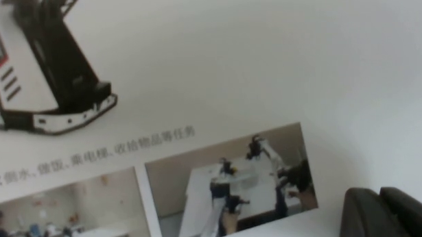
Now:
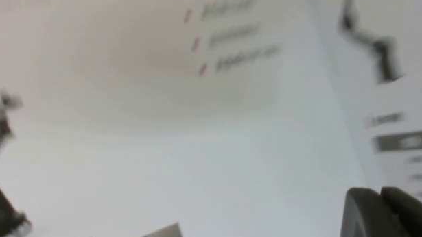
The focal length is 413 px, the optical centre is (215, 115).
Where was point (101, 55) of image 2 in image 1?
out of view
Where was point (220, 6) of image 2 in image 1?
out of view
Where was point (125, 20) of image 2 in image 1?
out of view
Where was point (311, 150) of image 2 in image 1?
out of view
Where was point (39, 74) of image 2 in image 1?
out of view
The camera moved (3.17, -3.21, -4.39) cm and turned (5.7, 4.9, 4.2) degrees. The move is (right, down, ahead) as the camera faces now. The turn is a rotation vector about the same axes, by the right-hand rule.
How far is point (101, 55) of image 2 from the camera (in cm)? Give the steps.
Same point in image 1: out of view, so can't triangulate
Estimated depth ≈ 17.0 cm
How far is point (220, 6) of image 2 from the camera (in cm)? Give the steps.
Same point in image 1: out of view, so can't triangulate
Estimated depth ≈ 19.2 cm
